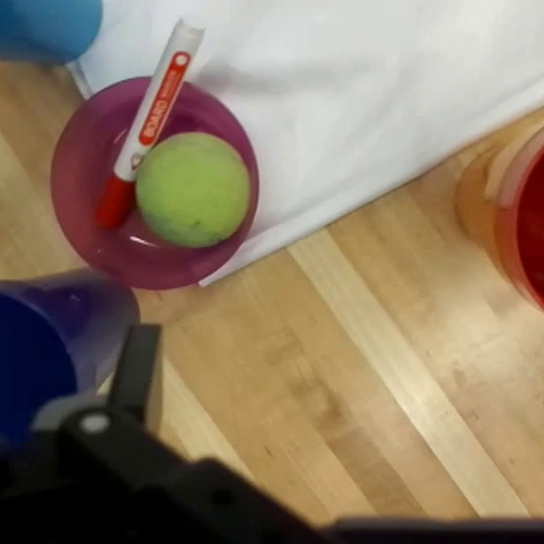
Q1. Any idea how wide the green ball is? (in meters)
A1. 0.063 m

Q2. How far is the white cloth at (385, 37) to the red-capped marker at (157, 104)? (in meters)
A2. 0.139 m

